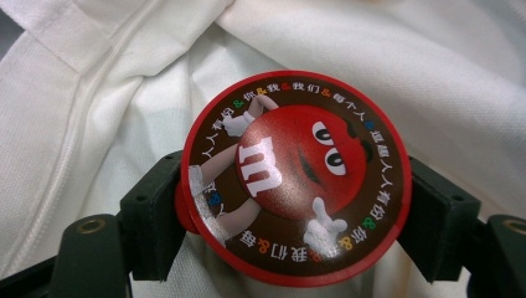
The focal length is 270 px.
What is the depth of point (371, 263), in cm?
6.5
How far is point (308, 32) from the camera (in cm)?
12.7
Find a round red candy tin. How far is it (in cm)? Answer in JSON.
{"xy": [294, 185], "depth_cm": 7.0}
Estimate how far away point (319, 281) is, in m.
0.064
